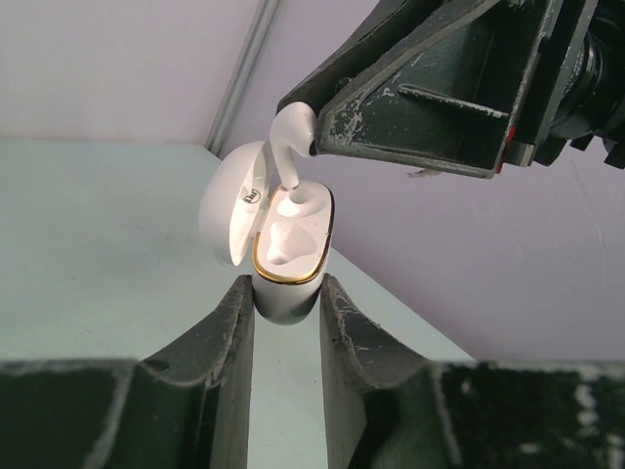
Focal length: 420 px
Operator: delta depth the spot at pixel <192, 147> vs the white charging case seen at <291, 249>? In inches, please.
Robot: It's 28 inches farther away.
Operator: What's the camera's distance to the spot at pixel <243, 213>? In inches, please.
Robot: Roughly 5 inches.
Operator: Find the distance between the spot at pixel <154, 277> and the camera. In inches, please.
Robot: The depth is 18 inches.
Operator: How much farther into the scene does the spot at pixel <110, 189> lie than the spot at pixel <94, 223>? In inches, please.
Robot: Around 3 inches, I think.
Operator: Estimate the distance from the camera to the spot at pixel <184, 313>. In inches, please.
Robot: The camera is 17 inches from the spot at pixel <184, 313>.
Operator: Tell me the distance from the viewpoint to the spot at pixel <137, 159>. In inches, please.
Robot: 27 inches, roughly.
